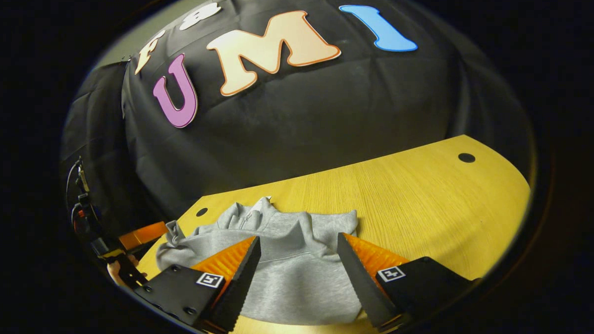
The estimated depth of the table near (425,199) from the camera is 8.8 in.
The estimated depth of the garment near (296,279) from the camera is 6.4 in.
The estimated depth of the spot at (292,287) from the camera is 5.9 in.
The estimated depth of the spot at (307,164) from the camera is 19.4 in.
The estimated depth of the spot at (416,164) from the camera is 13.2 in.
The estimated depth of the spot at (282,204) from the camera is 16.0 in.
